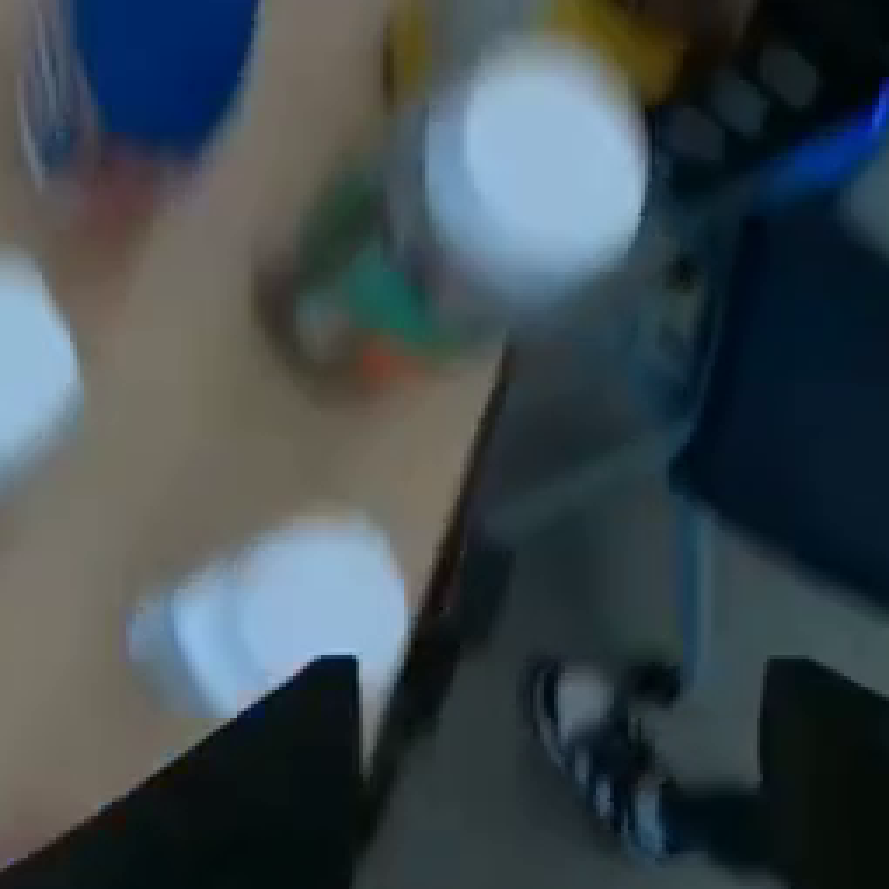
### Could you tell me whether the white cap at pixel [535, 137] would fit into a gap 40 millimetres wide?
Nope.

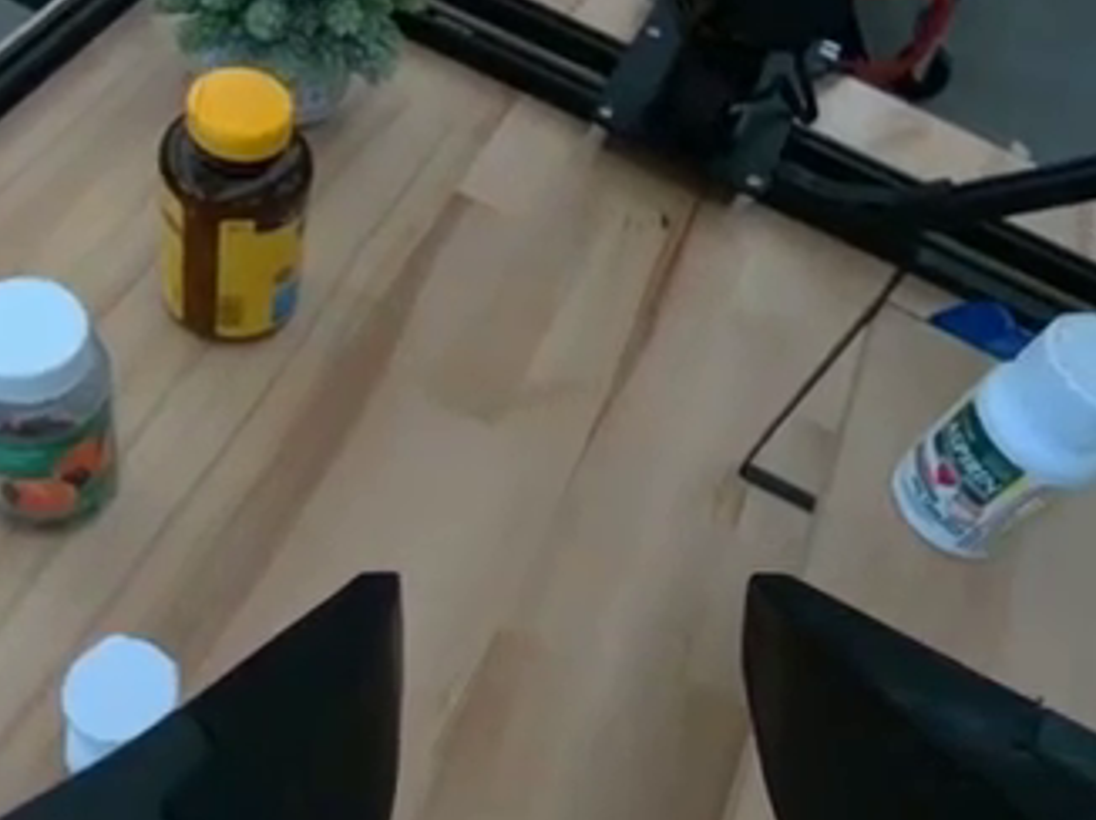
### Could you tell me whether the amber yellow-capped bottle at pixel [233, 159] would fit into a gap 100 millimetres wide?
Yep.

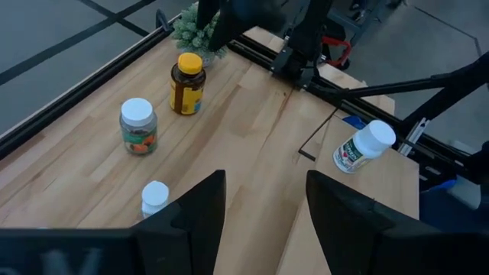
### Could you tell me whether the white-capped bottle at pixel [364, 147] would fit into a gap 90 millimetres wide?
Yep.

